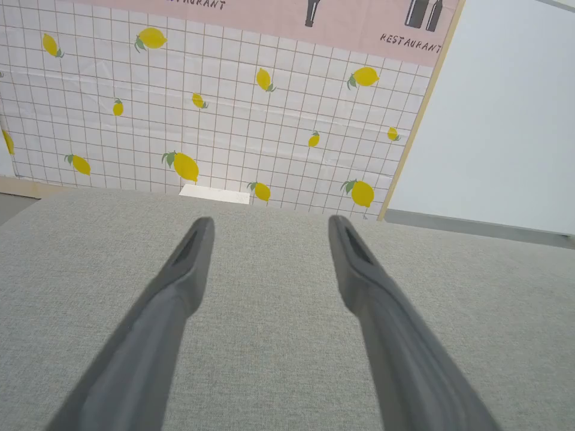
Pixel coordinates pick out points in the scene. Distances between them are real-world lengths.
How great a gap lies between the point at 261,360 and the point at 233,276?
93mm

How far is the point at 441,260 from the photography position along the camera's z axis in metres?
0.410

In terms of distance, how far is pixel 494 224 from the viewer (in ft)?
4.230

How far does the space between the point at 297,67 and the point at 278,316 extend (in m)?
0.698

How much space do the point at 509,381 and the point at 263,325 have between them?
0.694 ft

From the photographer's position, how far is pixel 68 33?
0.676 meters

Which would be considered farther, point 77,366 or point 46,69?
point 46,69

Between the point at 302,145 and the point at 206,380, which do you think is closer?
the point at 206,380

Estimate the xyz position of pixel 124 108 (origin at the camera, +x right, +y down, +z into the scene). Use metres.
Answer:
(-0.461, -0.303, 0.781)

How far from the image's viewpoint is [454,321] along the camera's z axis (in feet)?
1.014

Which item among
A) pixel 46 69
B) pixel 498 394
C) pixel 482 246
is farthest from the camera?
pixel 46 69

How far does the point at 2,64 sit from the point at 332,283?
3.350 ft

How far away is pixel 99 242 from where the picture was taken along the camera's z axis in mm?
309

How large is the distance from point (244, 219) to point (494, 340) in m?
0.299

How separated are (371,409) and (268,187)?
76.8 centimetres

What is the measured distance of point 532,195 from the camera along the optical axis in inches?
48.44

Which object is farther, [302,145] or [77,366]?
[302,145]

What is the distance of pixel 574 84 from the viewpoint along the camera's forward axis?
102.7 cm

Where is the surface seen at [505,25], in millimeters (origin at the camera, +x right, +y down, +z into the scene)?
(671, -585, 921)

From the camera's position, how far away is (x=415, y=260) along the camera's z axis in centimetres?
39.6

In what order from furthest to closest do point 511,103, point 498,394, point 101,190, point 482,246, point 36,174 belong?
point 511,103 → point 36,174 → point 482,246 → point 101,190 → point 498,394

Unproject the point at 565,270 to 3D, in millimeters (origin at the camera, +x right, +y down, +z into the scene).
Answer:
(419, 84, 473)

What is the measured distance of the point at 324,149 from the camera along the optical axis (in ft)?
2.911
